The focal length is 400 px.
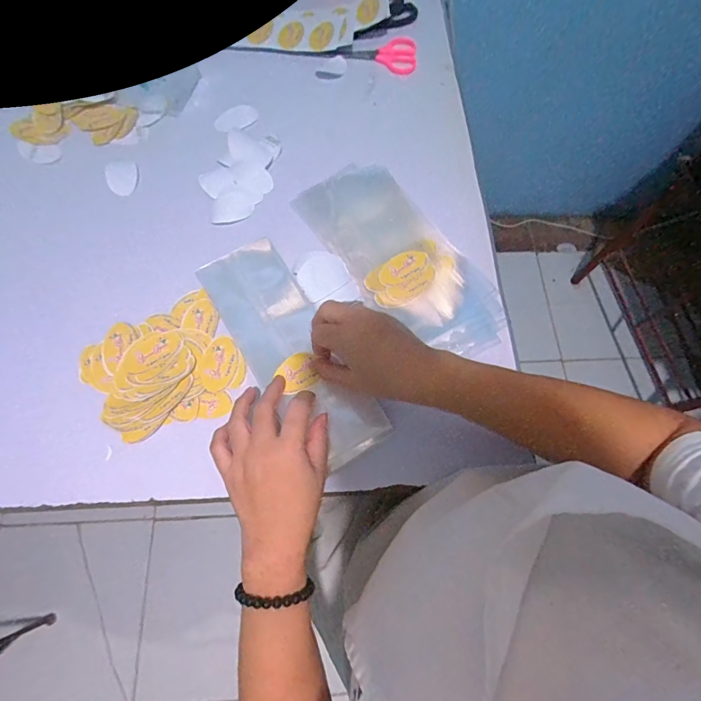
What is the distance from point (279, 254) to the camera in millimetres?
488

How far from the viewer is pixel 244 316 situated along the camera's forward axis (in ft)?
1.434

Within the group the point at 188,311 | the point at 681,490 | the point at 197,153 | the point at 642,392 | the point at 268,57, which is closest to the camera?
the point at 681,490

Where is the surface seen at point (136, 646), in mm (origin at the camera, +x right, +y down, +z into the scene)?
(-536, 742, 1001)

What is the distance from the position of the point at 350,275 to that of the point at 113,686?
1.163 meters

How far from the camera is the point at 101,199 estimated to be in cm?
51.8

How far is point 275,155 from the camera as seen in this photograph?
0.545 meters

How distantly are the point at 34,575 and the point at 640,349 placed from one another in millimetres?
1807

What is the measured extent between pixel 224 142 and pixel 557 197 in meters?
1.169

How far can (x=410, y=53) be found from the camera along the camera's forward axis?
610 mm

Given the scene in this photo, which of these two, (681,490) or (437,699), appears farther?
(681,490)

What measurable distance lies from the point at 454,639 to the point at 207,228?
487 mm

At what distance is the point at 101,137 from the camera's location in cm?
56.0

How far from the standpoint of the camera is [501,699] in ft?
0.629

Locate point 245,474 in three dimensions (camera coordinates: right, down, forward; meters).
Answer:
(-0.089, 0.105, 0.338)

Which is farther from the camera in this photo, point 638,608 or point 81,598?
point 81,598

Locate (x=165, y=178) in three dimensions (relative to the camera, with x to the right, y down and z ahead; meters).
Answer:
(-0.243, -0.226, 0.523)

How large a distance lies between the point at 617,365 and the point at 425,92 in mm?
1085

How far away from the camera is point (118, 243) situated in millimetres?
506

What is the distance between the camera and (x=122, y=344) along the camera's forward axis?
17.51 inches

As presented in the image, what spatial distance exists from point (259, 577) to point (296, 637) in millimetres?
57

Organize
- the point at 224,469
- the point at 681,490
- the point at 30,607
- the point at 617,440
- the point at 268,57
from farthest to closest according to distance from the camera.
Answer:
1. the point at 30,607
2. the point at 268,57
3. the point at 224,469
4. the point at 617,440
5. the point at 681,490

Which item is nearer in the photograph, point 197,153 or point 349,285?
point 349,285
